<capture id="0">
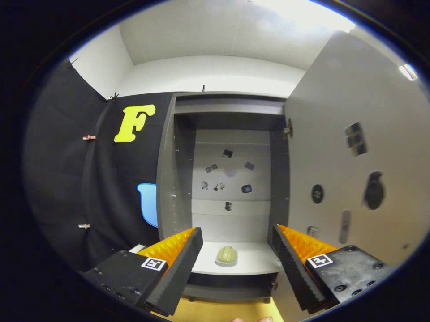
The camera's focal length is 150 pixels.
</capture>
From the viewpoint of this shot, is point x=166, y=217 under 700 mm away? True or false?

true

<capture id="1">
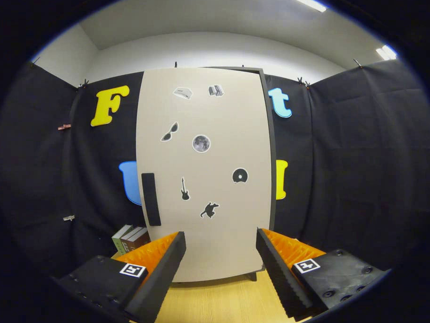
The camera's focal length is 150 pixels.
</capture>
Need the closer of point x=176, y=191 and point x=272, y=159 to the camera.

point x=176, y=191

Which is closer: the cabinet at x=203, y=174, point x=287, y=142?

the cabinet at x=203, y=174

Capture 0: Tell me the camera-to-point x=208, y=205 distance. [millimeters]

approximately 605 mm

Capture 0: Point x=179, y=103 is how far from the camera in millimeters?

approximately 435 mm

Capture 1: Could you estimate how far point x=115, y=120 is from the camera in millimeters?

approximately 843 mm

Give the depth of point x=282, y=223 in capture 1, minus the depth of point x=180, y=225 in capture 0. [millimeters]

549 mm

